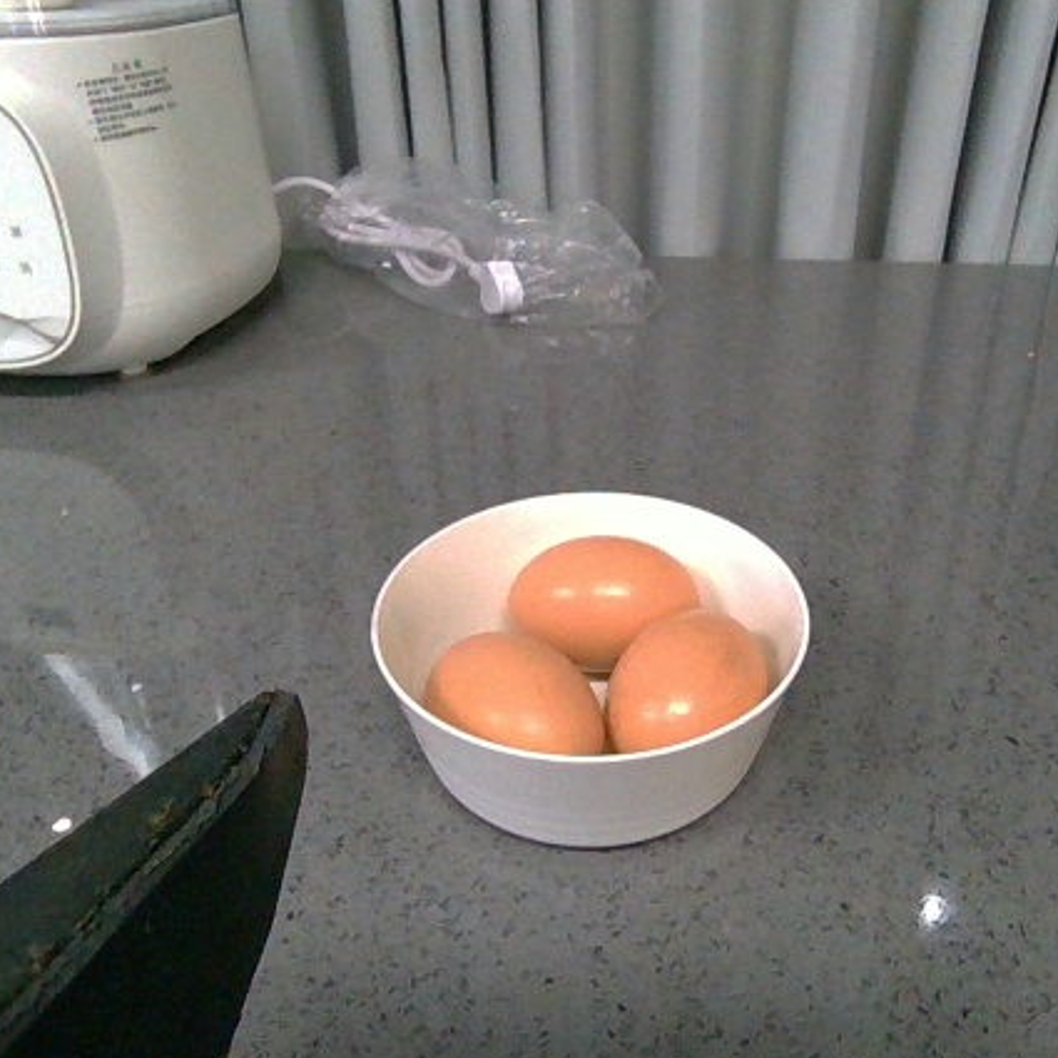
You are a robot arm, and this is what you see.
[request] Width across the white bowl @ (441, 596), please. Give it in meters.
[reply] I'd put it at 0.111 meters.
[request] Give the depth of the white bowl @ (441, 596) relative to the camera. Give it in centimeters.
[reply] Roughly 29.7 centimeters.
